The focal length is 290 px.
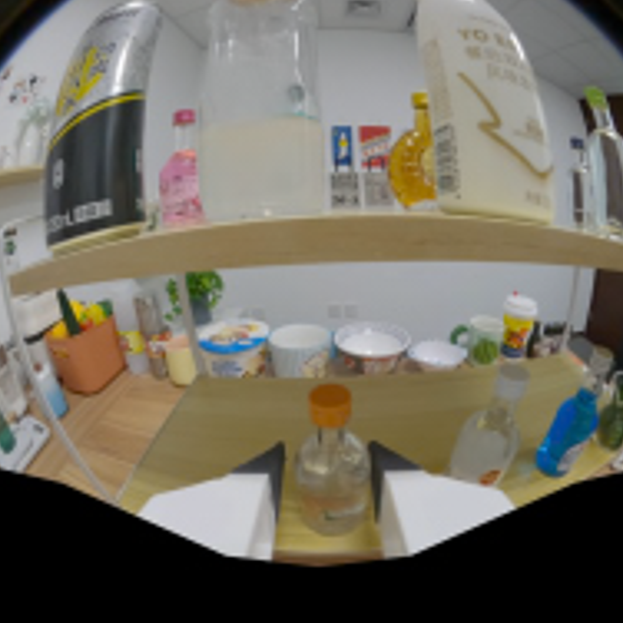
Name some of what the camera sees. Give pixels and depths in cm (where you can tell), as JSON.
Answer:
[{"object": "shelf", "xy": [346, 243], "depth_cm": 6.5}, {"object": "wooden counter", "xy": [213, 415], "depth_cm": 24.8}, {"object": "small clear bottle", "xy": [329, 472]}]

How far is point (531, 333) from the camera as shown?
1.799 ft

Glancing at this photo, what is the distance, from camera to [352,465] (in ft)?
0.39

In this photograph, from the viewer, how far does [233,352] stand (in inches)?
19.66

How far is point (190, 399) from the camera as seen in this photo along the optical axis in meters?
0.27

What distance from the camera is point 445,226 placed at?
0.06m

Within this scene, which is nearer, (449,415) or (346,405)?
(346,405)

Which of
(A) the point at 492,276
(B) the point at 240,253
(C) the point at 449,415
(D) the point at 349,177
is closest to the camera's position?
(B) the point at 240,253

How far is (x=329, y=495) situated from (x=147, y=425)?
459 millimetres

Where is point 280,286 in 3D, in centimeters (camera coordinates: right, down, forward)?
(-21.6, -16.9, 197.0)

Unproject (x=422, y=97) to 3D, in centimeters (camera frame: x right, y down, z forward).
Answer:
(7.9, -15.5, 15.4)

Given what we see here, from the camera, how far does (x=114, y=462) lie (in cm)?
33.8

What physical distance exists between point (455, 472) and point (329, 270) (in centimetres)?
182.0

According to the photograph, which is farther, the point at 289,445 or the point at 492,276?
the point at 492,276

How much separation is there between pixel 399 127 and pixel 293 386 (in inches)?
75.19

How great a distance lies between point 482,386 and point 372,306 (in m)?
1.74

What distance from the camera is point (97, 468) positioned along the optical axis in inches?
12.33

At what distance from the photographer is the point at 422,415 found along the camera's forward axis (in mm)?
231
